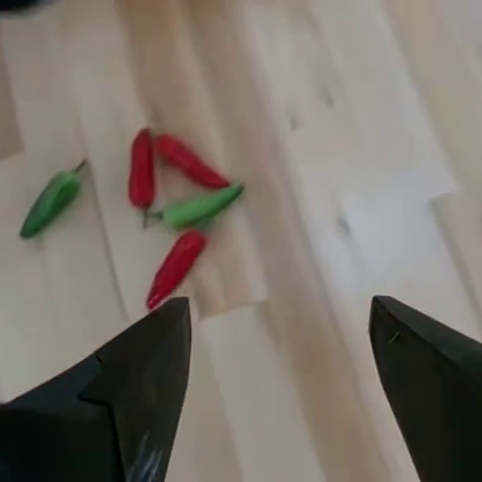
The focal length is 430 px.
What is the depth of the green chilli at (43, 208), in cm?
27.8
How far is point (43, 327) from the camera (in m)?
0.28
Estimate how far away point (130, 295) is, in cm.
27.5
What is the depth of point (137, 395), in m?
0.07
